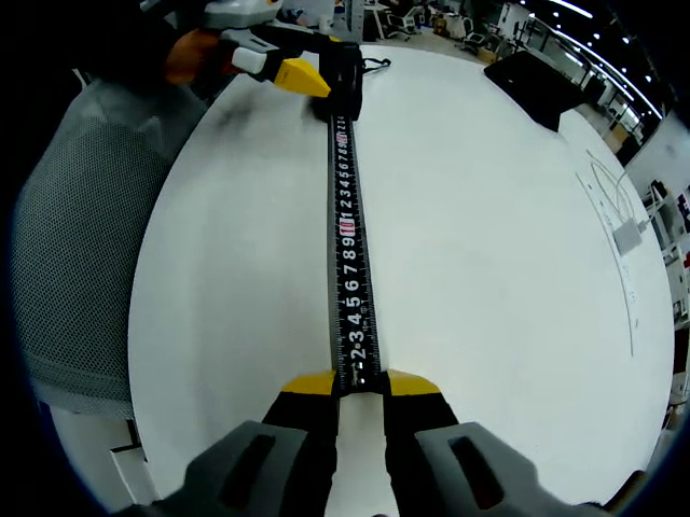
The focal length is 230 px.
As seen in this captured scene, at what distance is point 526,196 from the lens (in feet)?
0.59

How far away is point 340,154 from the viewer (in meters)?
0.17

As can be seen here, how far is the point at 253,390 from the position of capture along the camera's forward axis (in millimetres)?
119

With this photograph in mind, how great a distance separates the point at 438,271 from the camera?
14.9 cm

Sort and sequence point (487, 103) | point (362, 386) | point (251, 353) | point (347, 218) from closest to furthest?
1. point (362, 386)
2. point (251, 353)
3. point (347, 218)
4. point (487, 103)

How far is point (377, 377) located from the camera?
111 mm

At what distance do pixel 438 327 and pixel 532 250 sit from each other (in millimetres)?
118

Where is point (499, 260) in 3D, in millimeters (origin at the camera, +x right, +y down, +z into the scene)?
(114, -3, 154)

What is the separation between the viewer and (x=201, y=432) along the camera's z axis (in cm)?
10.2

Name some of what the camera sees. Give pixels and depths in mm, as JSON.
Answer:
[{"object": "numbered blade", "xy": [347, 238], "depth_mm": 146}, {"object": "case", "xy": [345, 79], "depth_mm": 164}]

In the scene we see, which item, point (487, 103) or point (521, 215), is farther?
point (487, 103)

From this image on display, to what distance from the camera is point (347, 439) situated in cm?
10.9

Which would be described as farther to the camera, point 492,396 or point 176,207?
point 176,207

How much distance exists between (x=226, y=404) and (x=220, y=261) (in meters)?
0.10

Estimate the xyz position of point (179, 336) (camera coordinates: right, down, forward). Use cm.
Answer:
(-13.1, 5.4, 12.9)

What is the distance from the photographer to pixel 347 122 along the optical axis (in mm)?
194

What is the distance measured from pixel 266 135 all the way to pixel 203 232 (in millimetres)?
126

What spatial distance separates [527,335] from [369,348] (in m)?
0.12
